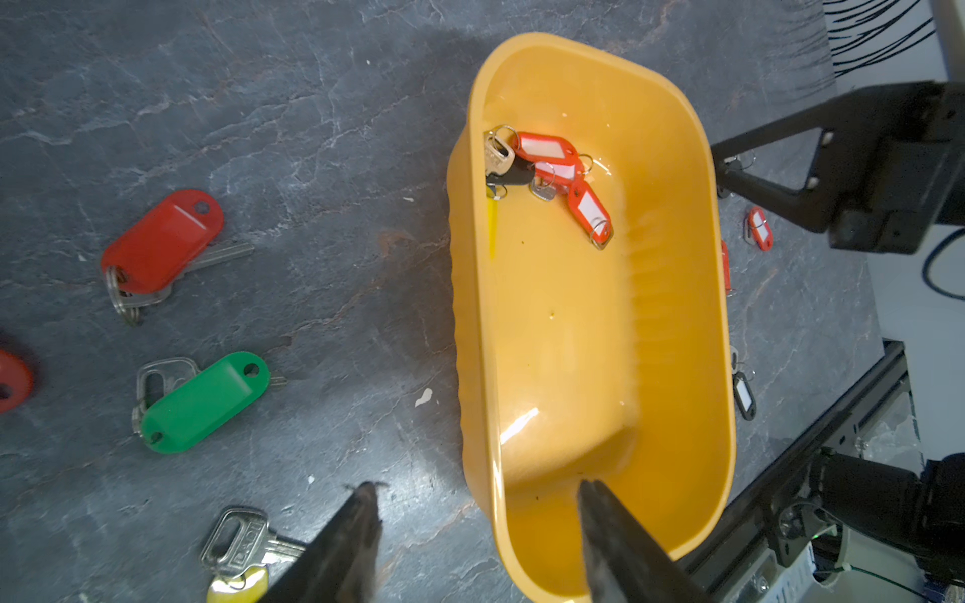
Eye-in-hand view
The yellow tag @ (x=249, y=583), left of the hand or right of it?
left
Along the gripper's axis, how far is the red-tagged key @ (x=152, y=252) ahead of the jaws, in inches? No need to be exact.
~3 in
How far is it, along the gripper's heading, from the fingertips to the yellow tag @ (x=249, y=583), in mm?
~18 mm
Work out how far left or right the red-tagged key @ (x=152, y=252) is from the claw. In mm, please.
left: 135 mm
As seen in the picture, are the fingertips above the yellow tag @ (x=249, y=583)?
yes
